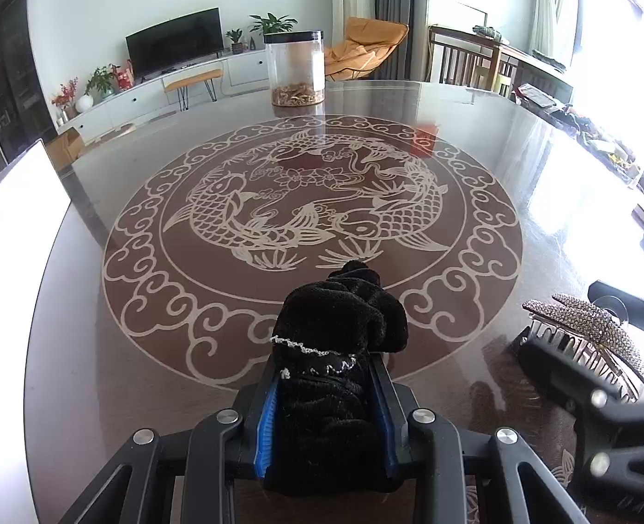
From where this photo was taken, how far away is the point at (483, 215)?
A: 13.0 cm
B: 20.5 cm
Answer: B: 20.5 cm
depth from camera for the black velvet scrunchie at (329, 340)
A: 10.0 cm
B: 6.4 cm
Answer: A: 10.0 cm
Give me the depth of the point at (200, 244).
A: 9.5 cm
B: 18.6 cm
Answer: B: 18.6 cm
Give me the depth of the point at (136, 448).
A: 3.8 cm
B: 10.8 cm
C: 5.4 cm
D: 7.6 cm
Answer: C: 5.4 cm
